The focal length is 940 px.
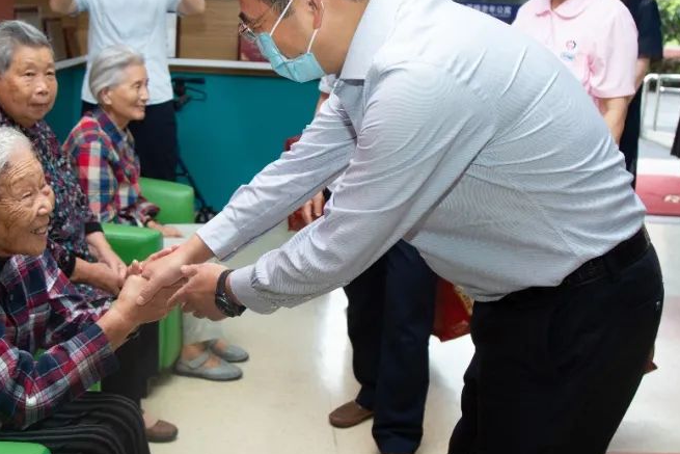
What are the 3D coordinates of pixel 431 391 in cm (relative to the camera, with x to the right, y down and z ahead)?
(33, 59, 336)

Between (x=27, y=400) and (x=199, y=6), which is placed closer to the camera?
(x=27, y=400)

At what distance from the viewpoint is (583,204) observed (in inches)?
56.8

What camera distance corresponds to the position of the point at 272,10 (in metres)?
1.42

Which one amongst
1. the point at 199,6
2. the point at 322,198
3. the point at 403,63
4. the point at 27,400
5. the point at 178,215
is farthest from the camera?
the point at 199,6

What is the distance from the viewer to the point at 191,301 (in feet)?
5.93

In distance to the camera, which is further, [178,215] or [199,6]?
[199,6]

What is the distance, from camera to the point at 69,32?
16.4 feet

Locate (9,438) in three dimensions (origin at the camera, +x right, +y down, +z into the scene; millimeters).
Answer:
(-632, 405, 1794)

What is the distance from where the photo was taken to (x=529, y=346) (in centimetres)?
149

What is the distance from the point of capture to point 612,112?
8.96 ft

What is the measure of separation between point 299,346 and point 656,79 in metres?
6.57

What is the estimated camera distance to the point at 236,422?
3.00m

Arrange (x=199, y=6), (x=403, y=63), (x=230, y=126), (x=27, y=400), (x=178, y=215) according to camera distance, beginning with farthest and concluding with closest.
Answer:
(x=230, y=126) > (x=199, y=6) > (x=178, y=215) > (x=27, y=400) > (x=403, y=63)

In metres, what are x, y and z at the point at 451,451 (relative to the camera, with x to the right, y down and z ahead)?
(0.21, 0.42, 1.77)

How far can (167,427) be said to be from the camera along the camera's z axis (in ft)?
9.40

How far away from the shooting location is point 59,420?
1.89 m

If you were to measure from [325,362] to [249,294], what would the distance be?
6.48 ft

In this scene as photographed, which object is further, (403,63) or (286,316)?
(286,316)

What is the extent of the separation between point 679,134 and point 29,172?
20.9ft

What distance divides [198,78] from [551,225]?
4347 millimetres

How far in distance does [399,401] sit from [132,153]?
129 cm

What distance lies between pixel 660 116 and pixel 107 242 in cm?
878
